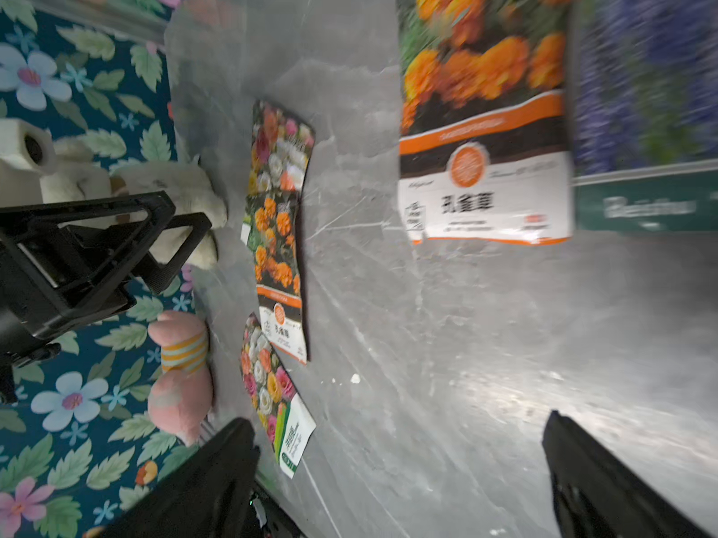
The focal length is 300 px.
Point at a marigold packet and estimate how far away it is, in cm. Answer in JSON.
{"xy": [485, 159], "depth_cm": 17.8}
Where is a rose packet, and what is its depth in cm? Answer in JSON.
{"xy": [285, 417], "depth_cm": 38.0}
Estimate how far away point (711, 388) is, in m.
0.12
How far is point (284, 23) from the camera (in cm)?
30.4
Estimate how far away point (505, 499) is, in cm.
19.0
